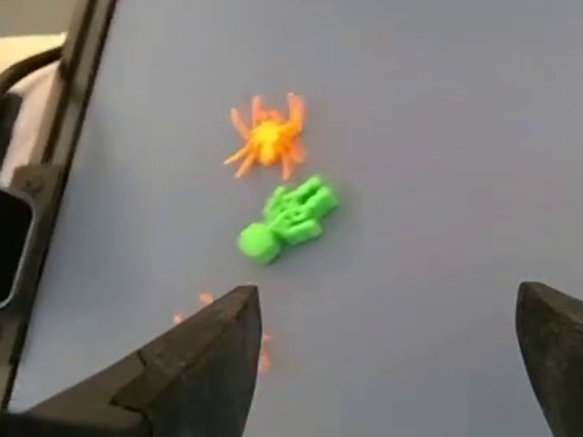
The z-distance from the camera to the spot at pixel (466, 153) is 16.7 centimetres.
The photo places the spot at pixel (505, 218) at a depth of 15.5 centimetres.
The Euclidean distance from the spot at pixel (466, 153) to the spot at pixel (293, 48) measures 8.2 centimetres.
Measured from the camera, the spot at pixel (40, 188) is 21.7 centimetres away.
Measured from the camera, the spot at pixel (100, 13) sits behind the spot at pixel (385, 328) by 8.9 centimetres.
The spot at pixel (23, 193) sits 19.9 centimetres from the camera.
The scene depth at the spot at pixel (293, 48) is 20.5 centimetres.
